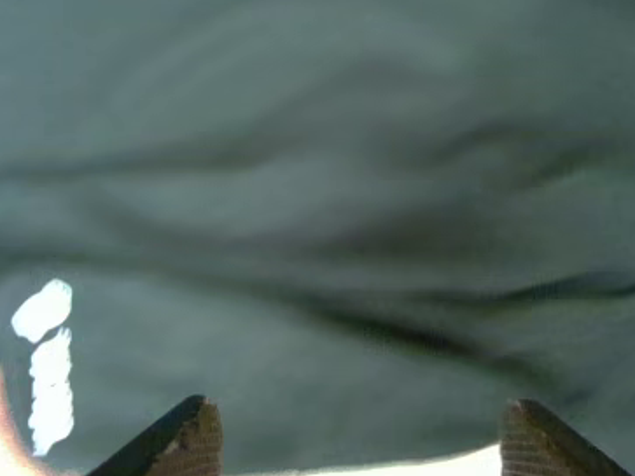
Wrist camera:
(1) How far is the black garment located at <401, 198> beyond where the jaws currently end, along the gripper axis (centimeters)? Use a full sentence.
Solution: The forward distance from the fingertips along the gripper's axis to the black garment located at <401, 198> is 18.2 cm.
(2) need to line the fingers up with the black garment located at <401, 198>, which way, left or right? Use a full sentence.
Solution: Horizontally, the black garment located at <401, 198> is offset from the gripper to the right.
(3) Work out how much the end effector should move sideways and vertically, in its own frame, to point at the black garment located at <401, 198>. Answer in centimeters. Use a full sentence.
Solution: The alignment correction needed for the black garment located at <401, 198> in the tool frame is 1.9 cm to the right and 3.3 cm down.
